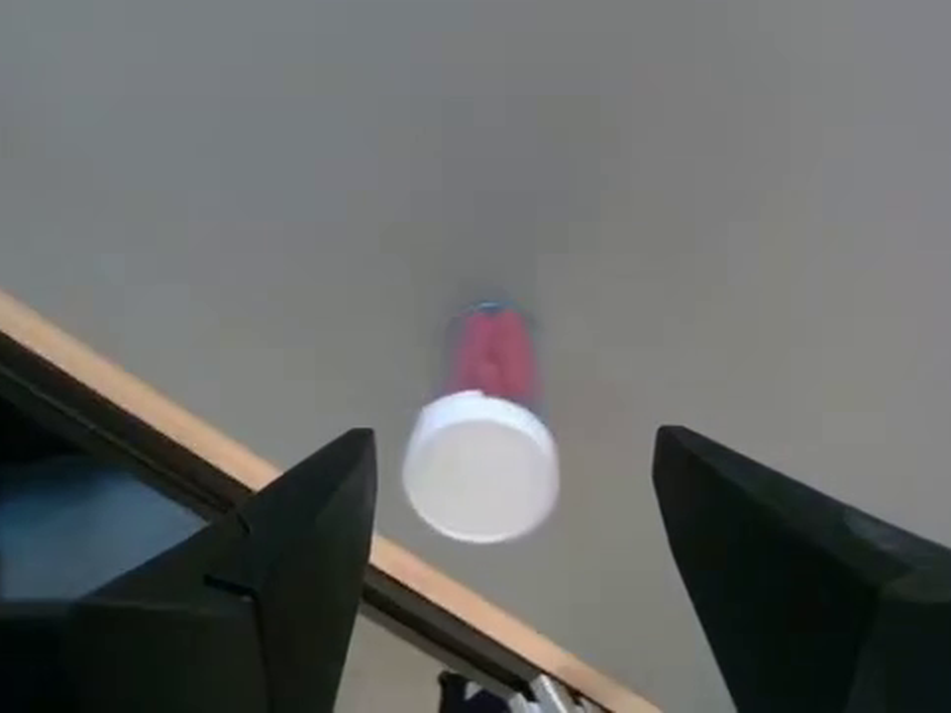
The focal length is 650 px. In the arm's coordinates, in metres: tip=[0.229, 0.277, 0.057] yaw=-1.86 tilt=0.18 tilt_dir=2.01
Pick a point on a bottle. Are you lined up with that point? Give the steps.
Bottle: pixel (478, 464)
Where the gripper would land: (526, 467)
Offset right in the picture ≈ -0.008 m
Offset up in the picture ≈ 0.003 m
Picture right, in the arm's axes = (cos(yaw), sin(yaw)) = (cos(-1.86), sin(-1.86)) = (-0.285, -0.958)
Picture up, in the arm's axes = (-sin(yaw), cos(yaw)) = (0.958, -0.285)
Move = offset right · picture right + offset up · picture up = -0.008 · (-0.285, -0.958) + 0.003 · (0.958, -0.285) = (0.005, 0.007) m
Target = tip + move = (0.229, 0.277) + (0.005, 0.007) = (0.234, 0.284) m
Distance to move = √(0.005² + 0.007²) = 0.009 m
Lined up (within 0.02 m)? 0.009 < 0.02, so yes
